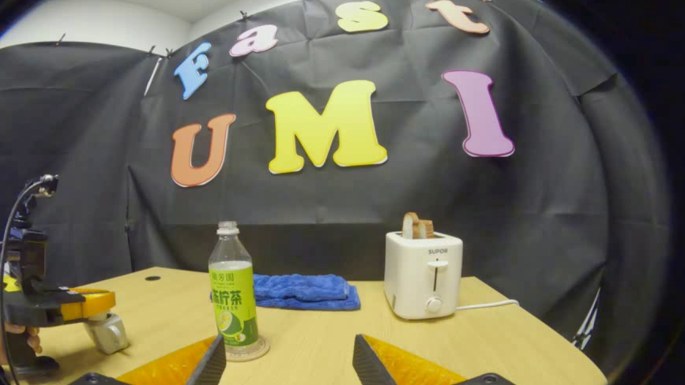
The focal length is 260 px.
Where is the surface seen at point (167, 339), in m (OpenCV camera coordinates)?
(-0.266, 0.250, 0.272)

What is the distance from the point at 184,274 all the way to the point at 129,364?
57.0 centimetres

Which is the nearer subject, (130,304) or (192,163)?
(130,304)

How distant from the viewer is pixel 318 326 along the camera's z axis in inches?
15.24

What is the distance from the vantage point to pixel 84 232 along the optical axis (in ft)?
2.19

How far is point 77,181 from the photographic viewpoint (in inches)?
27.02

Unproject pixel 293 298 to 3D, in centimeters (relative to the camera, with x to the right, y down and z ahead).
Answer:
(-9.4, 24.2, 47.9)

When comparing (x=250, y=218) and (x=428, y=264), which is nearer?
(x=428, y=264)

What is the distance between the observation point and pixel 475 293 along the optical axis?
1.726 feet

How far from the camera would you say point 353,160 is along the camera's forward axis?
2.463ft

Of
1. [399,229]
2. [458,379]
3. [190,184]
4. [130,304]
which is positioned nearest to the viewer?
[458,379]

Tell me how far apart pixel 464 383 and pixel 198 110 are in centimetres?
121.4

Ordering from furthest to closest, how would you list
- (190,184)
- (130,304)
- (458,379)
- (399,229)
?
1. (190,184)
2. (399,229)
3. (130,304)
4. (458,379)

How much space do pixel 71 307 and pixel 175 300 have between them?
33.9cm

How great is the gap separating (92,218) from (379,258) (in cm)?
115.0

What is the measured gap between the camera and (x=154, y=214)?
870mm

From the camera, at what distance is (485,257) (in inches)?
25.04

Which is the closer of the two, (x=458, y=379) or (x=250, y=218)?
(x=458, y=379)

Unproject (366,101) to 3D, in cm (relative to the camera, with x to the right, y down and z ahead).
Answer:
(8.6, -32.5, 77.4)

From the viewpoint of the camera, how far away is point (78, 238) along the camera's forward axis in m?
0.63

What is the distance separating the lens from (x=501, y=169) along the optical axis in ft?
2.09

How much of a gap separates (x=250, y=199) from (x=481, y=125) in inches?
29.71

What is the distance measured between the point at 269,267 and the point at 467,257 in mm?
595
